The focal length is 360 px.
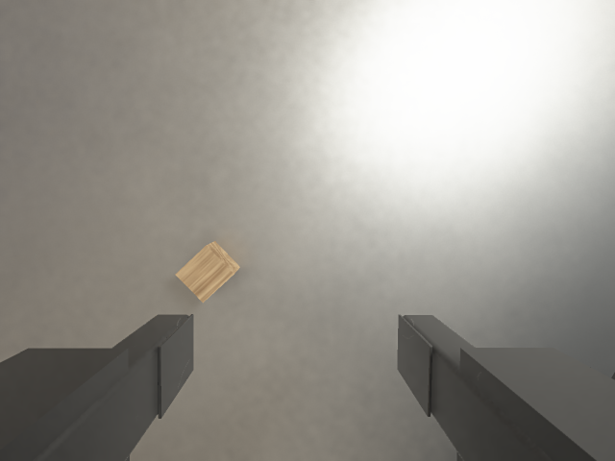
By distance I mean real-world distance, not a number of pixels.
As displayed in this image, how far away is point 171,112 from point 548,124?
265mm

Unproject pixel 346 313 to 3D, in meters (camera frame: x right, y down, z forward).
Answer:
(0.029, 0.062, 0.263)

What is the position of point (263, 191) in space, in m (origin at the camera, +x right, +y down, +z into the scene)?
(-0.031, -0.028, 0.254)

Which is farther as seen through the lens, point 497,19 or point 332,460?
point 332,460

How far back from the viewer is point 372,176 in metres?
0.25

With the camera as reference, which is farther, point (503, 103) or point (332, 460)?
point (332, 460)

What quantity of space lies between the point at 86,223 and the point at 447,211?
0.26m

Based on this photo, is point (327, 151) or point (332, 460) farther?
point (332, 460)

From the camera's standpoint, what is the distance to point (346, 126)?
25.0 centimetres

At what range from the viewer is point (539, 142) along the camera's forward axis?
0.828 feet

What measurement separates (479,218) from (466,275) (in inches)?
1.67

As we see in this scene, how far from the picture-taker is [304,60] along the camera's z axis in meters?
0.24

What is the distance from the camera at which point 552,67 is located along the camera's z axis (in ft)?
0.81

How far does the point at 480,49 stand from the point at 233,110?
6.94 inches

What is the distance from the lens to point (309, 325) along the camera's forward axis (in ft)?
0.87

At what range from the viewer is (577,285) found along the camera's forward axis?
0.862 ft

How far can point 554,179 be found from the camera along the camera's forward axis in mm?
255

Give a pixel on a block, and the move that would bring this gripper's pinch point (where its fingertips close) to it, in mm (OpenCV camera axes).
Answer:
[208, 271], offset (-62, -16, 99)
